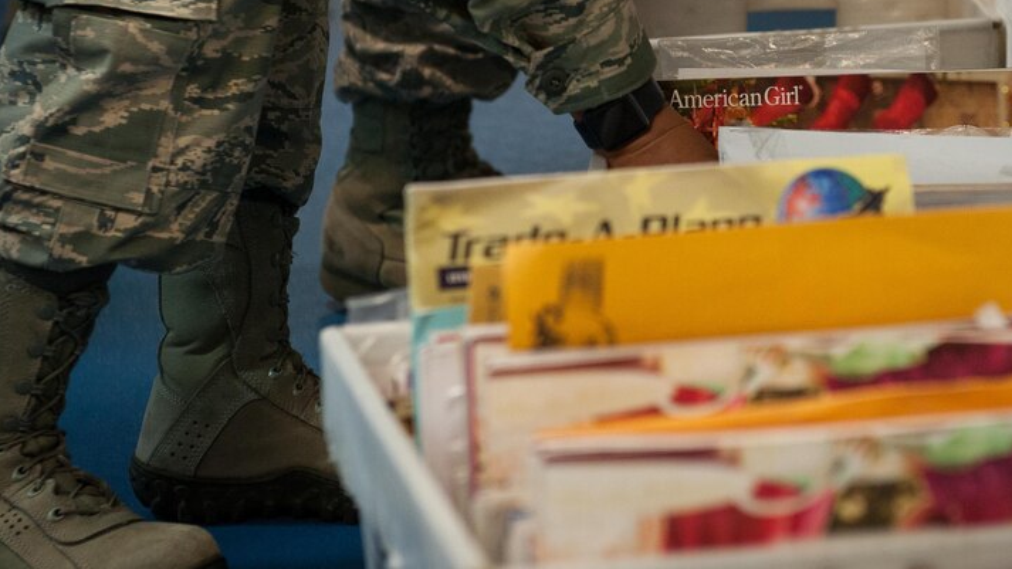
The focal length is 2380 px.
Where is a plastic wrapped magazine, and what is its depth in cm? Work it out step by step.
Pixel: (798, 51)
Opposite edges: (659, 57), (937, 46)
Size in the image = √((937 - 659)² + (57 - 46)²) = 278 px
Actual size ≈ 21.9 cm
Distance = focal length × actual size / size in the image = 2380 × 21.9 / 278 = 187.5 cm
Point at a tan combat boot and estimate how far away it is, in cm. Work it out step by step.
Pixel: (234, 392)
Opposite edges: (234, 520), (243, 199)
Size in the image = √((243 - 234)² + (520 - 199)²) = 321 px
Actual size ≈ 24.0 cm
Distance = focal length × actual size / size in the image = 2380 × 24.0 / 321 = 177.9 cm
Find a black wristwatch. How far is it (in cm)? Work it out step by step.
Pixel: (620, 118)
Opposite edges: (584, 141), (662, 94)
Size in the image = √((662 - 584)² + (141 - 94)²) = 91 px
Actual size ≈ 5.9 cm
Distance = focal length × actual size / size in the image = 2380 × 5.9 / 91 = 154.3 cm
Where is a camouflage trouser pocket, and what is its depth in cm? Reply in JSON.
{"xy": [118, 65], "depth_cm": 153.4}
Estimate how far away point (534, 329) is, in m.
1.157
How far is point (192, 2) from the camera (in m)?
1.549
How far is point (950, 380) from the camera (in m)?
1.154
